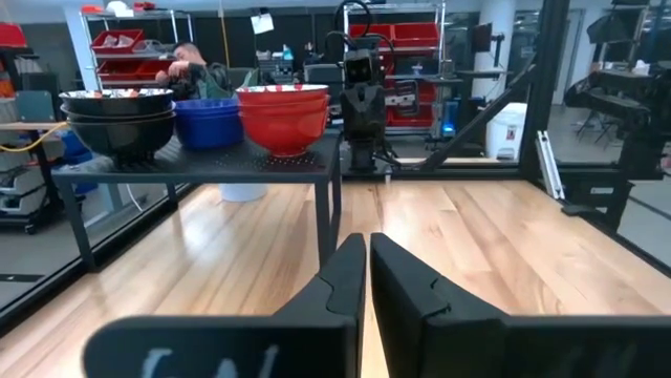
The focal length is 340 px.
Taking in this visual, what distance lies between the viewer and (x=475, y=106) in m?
3.795

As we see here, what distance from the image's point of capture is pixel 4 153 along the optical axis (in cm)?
231.0

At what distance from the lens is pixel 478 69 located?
398.2cm

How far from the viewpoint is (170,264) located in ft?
1.483

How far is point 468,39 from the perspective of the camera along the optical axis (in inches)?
161.16

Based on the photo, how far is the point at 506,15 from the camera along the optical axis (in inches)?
159.33

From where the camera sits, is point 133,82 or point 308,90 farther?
point 133,82

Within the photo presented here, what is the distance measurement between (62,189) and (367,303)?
0.381 meters

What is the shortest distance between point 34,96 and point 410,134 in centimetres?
329.5

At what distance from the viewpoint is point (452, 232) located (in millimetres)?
522

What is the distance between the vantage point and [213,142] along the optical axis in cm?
48.4

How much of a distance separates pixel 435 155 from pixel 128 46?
474.6 centimetres

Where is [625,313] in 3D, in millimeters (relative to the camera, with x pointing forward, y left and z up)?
(347, -297, -125)

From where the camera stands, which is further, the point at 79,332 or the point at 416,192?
the point at 416,192

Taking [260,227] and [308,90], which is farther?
[260,227]

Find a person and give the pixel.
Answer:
(194, 64)

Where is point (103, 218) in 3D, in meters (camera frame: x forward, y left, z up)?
(2.515, 1.756, -0.199)

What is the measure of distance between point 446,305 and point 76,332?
41.1 cm
